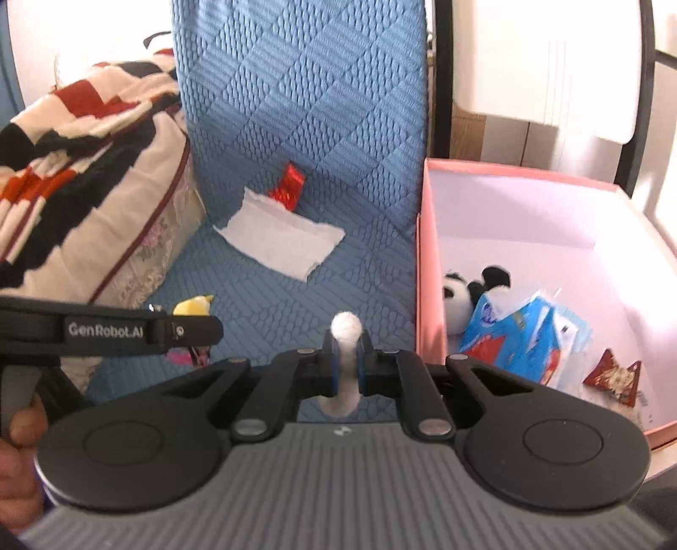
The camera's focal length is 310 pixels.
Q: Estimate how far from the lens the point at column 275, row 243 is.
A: 43.7 centimetres.
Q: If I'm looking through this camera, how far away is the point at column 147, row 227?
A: 39.0 centimetres.
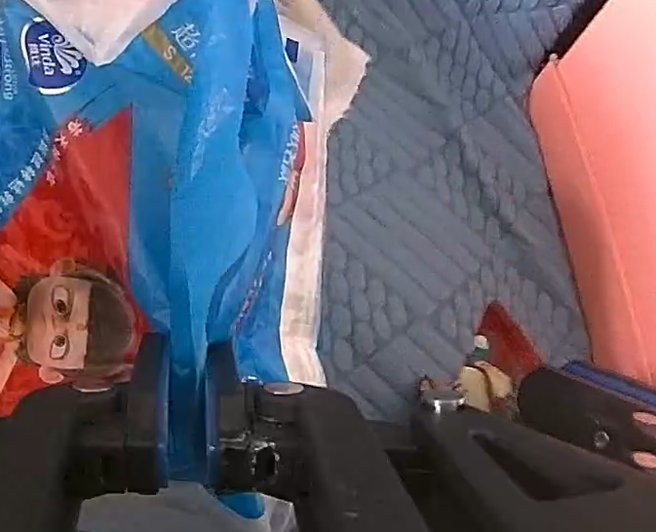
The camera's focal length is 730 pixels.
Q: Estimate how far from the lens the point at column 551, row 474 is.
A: 8.5 centimetres.
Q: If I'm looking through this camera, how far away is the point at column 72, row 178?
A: 13.7 centimetres.
